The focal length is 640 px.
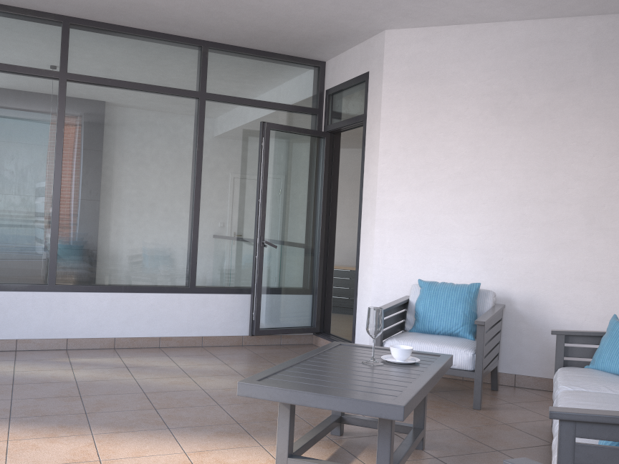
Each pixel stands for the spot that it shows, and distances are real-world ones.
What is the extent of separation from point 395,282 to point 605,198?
5.73ft

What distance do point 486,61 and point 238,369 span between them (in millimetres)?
3187

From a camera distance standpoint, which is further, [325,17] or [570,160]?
[325,17]

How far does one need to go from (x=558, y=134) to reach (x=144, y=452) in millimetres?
3763

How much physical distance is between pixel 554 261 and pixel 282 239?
248 cm

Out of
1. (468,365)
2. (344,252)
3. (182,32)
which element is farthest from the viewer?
(344,252)

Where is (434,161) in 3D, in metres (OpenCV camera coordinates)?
(1.04, -0.58, 5.27)

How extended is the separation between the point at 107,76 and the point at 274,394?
4.07m

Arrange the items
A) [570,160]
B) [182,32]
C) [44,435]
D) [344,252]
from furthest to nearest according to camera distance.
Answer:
[344,252], [182,32], [570,160], [44,435]

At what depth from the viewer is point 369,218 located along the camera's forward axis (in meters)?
5.54

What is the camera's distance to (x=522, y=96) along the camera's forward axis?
5027 millimetres

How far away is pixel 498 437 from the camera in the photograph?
3.66 metres

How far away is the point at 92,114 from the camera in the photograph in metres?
5.64

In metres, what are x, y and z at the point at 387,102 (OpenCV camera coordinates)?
(0.67, -1.10, 5.42)

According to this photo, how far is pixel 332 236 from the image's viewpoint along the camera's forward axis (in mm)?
6491

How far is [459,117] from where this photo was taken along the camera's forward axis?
17.1 feet

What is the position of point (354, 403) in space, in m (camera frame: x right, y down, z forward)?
(0.17, 0.67, 2.48)

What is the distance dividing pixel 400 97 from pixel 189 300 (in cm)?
266

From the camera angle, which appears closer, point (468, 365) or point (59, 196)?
point (468, 365)

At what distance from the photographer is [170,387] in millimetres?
4417

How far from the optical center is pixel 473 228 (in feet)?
16.9

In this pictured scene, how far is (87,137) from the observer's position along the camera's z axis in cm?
563

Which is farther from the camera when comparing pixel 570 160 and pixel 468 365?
pixel 570 160
